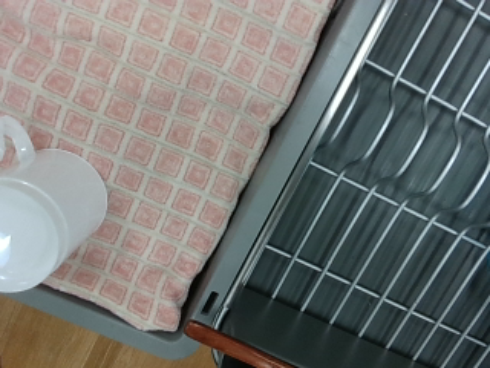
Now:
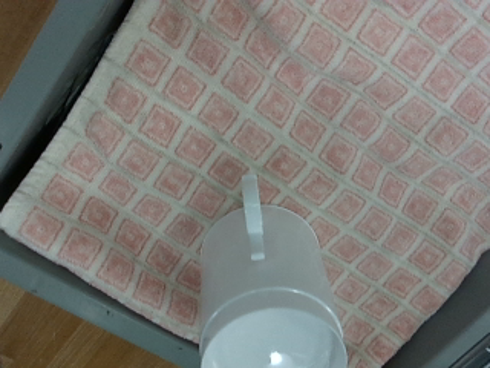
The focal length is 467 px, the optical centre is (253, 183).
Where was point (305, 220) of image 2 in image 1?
[80, 159]
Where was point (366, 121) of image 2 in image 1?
[103, 67]
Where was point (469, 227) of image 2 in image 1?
[227, 145]
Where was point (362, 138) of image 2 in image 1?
[104, 82]
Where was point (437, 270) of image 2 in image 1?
[209, 187]
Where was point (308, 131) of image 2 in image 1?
[60, 83]
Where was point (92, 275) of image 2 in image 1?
out of view
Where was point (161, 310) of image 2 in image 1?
out of view
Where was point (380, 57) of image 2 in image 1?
[94, 15]
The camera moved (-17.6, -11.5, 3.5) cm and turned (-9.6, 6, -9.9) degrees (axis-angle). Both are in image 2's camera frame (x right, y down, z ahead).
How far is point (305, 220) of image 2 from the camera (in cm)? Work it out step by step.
In image 1: (80, 159)
Lens distortion: small
Without the rotation = (80, 159) rotated by (9.6, -6, 9.9) degrees = (30, 40)
Disparity in x = 30 − 305 = -275 px
Pixels from centre = 30 − 253 = -223 px
Depth = (focal length × move right − pixels from centre × move ahead) ÷ disparity = (467 × (-17.6) − (-223) × 3.5) ÷ (-275) = (-8219.2 − (-780.5)) ÷ (-275) = -7438.7 ÷ (-275) = 27.0 cm
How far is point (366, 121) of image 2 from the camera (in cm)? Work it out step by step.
In image 1: (103, 67)
Lens distortion: small
Without the rotation = (103, 67) rotated by (9.6, -6, 9.9) degrees = (67, -59)
Disparity in x = 67 − 366 = -299 px
Pixels from centre = 67 − 253 = -186 px
Depth = (focal length × move right − pixels from centre × move ahead) ÷ disparity = (467 × (-17.6) − (-186) × 3.5) ÷ (-299) = (-8219.2 − (-651)) ÷ (-299) = -7568.2 ÷ (-299) = 25.3 cm
